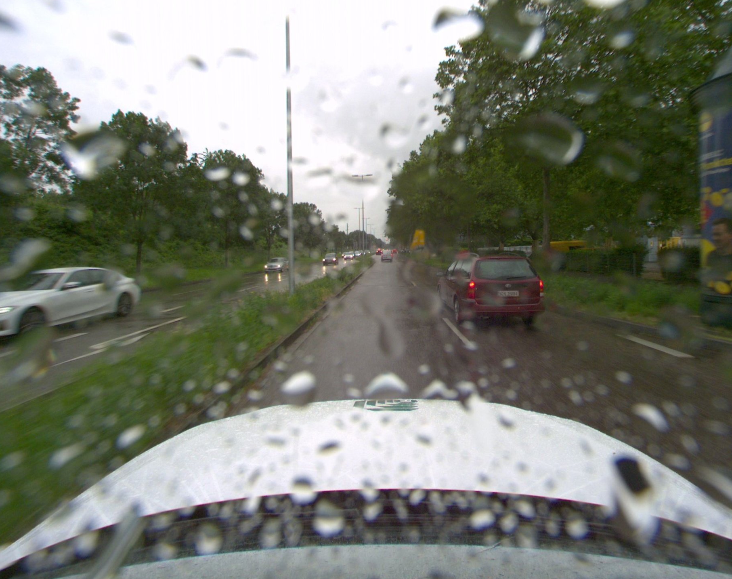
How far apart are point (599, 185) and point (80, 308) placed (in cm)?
1971

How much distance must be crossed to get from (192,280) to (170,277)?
1377 millimetres

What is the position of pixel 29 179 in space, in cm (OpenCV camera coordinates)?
(-1264, -412, 1488)

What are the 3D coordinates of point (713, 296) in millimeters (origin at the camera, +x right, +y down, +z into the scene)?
(6239, 115, 6840)

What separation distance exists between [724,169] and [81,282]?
13870 millimetres

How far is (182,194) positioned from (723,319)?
31.1 meters

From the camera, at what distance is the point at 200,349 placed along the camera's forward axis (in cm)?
433

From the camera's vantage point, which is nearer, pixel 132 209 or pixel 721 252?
pixel 721 252

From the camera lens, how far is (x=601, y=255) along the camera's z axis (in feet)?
79.5

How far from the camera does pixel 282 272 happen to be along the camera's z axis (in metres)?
39.1

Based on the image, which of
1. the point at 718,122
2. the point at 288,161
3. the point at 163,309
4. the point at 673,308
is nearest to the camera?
the point at 718,122

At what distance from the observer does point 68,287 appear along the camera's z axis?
9588 mm

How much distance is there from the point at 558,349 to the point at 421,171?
22.1 m

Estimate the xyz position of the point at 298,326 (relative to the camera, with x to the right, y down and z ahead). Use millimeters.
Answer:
(-1271, 667, 7602)

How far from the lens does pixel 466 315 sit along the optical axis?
739 centimetres

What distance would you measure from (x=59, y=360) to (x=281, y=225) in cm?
4741

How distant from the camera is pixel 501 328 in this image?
24.4 ft

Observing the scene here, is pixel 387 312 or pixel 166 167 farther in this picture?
pixel 166 167

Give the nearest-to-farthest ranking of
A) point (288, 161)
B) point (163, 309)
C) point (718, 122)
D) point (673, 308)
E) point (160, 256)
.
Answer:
point (718, 122) → point (673, 308) → point (288, 161) → point (163, 309) → point (160, 256)

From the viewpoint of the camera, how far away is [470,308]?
24.0 feet

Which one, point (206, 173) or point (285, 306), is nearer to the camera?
point (285, 306)

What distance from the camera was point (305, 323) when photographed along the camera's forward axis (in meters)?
8.11

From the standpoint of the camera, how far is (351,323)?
8.54 meters
